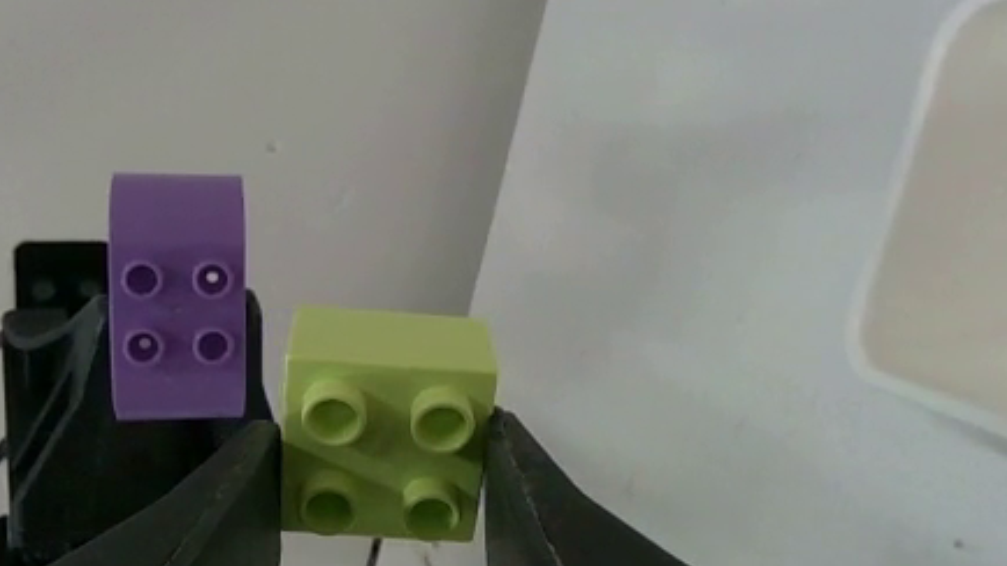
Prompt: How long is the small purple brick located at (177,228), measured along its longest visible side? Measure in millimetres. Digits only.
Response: 60

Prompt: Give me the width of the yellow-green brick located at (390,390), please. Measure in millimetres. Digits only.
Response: 30

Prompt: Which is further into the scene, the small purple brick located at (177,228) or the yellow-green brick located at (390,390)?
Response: small purple brick

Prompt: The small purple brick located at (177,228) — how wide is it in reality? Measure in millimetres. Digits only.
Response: 32

